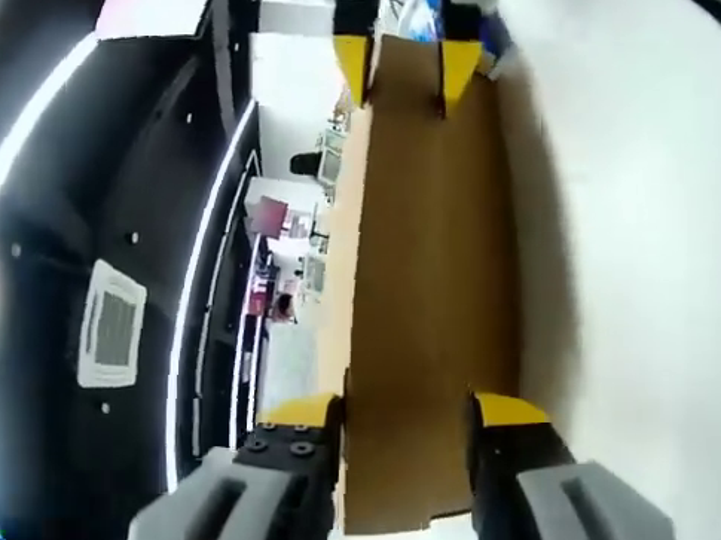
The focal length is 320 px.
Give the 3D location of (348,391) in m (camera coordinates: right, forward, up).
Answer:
(-0.006, 0.125, -0.051)

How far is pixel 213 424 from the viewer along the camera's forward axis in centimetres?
492.2

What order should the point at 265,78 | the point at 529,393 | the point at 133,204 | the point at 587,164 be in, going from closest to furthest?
1. the point at 587,164
2. the point at 529,393
3. the point at 133,204
4. the point at 265,78

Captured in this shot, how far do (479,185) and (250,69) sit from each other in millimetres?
5670

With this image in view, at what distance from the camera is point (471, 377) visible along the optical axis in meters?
0.140

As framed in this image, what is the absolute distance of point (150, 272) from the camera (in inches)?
115.17

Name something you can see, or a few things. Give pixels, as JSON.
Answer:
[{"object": "white table", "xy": [689, 243]}]

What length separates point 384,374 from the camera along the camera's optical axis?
13.1cm

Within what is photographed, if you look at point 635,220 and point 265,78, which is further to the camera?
point 265,78

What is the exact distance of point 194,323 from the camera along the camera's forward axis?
14.400 feet

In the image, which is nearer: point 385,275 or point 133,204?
point 385,275

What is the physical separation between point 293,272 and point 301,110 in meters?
3.137

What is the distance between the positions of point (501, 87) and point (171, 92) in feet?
12.058

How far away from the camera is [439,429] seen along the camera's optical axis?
0.129 metres

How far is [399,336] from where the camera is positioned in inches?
5.36

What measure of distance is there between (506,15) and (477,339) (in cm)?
26.2

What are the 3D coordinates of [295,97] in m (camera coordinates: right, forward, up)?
(-1.227, 4.868, 3.005)

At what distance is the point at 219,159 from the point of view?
166.57 inches
